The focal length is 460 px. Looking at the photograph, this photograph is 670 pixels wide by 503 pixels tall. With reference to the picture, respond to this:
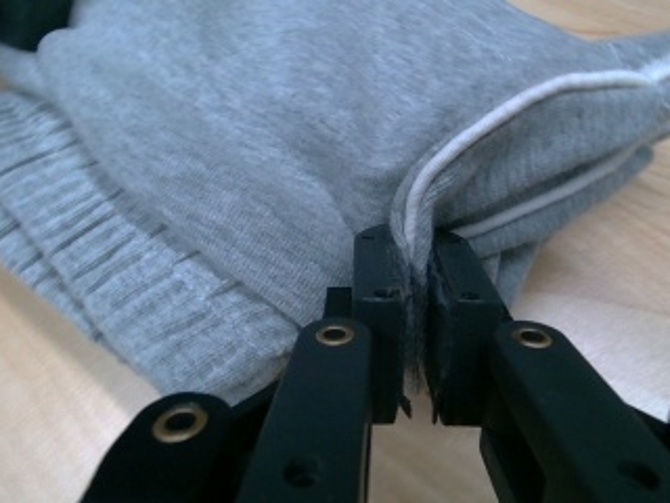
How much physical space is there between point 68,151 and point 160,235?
5.0 cm

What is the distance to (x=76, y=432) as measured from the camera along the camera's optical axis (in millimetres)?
126

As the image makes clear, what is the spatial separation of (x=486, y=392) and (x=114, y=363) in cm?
10.6

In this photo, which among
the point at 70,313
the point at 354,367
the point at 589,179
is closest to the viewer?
the point at 354,367

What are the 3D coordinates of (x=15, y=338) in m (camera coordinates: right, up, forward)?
(-0.095, -0.026, 0.142)

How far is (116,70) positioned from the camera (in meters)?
0.136

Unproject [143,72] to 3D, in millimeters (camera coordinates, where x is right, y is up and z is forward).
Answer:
(-54, 51, 134)

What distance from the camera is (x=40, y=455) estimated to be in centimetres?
12.5

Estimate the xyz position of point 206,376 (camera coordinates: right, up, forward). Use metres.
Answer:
(-0.026, -0.026, 0.097)

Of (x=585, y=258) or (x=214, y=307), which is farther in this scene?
(x=585, y=258)

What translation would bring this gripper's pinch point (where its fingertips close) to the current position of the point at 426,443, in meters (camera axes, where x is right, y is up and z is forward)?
(0.005, -0.041, 0.000)

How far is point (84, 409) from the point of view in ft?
0.423

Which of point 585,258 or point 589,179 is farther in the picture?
point 585,258

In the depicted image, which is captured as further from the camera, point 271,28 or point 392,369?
point 271,28

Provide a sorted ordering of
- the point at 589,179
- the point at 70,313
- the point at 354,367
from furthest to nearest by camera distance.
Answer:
1. the point at 70,313
2. the point at 589,179
3. the point at 354,367

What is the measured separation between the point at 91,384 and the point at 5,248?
0.143 feet

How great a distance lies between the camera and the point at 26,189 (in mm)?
131

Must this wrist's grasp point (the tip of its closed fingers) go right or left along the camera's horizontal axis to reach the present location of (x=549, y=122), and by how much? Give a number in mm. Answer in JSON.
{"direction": "right", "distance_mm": 26}

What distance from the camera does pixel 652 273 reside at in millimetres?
121

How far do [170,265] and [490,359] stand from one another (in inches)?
3.02

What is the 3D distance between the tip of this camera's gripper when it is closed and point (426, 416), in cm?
3.5

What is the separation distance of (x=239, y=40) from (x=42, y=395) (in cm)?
11.4

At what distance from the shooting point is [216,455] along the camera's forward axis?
0.054 m

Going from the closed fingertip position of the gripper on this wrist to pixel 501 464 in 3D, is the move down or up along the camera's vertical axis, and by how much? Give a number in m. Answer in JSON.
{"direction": "down", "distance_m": 0.026}

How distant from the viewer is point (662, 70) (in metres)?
0.088

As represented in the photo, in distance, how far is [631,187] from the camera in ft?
0.440

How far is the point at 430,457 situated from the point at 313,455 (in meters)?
0.071
